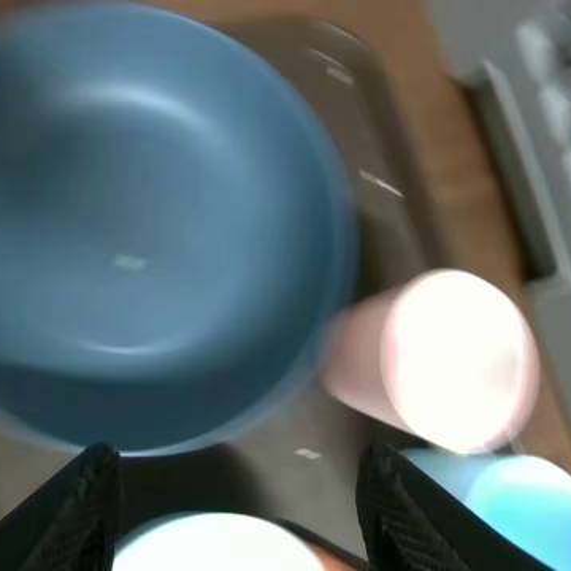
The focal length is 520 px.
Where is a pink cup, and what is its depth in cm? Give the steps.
Location: (432, 367)
Opposite edges: (407, 431), (475, 277)
Size in pixels = sqrt((475 - 407)^2 + (431 - 277)^2) = 168 px
True size: about 7.7 cm
Distance from the camera = focal length * true size / size in pixels = 520 * 7.7 / 168 = 23.8 cm
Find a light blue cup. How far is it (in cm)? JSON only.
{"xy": [517, 490], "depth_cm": 24.9}
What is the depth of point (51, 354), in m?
0.245
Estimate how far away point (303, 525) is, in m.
0.280
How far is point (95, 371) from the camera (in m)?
0.251
